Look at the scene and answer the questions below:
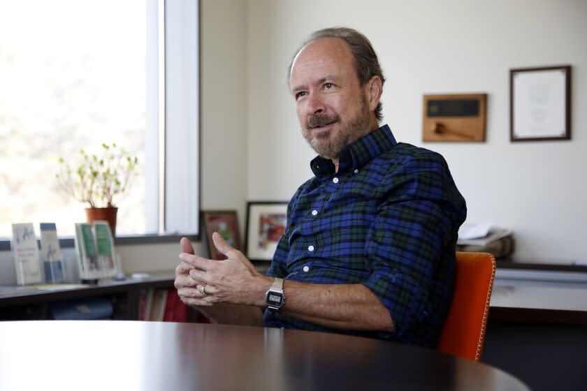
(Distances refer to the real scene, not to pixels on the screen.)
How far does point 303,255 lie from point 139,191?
7.02ft

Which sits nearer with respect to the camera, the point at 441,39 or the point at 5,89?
the point at 5,89

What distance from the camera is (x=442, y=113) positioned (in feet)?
12.9

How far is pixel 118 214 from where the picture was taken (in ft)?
12.0

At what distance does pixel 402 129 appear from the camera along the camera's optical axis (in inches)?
159

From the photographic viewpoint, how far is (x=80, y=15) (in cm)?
340

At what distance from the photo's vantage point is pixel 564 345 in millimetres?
1921

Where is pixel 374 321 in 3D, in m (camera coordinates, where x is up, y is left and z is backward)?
(-0.28, -0.18, -1.49)

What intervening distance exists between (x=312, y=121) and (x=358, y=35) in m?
0.28

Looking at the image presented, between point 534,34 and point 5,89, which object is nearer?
point 5,89

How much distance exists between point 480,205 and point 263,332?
2819mm

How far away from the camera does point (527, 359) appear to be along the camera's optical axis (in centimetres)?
204

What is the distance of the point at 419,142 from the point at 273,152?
0.98 metres

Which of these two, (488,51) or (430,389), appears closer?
(430,389)

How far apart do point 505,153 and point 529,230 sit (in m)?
0.45

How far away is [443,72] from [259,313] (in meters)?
2.50

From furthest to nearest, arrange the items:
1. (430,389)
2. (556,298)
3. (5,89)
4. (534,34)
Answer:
(534,34) → (5,89) → (556,298) → (430,389)

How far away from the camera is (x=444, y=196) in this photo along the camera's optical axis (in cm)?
158

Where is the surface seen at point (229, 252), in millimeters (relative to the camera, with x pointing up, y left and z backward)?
(-134, 151, -1586)

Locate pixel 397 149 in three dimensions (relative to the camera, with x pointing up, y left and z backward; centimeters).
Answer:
(12, -28, -180)

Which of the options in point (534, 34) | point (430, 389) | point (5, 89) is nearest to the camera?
point (430, 389)

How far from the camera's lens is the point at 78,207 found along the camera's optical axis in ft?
11.1

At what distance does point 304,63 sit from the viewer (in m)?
1.96
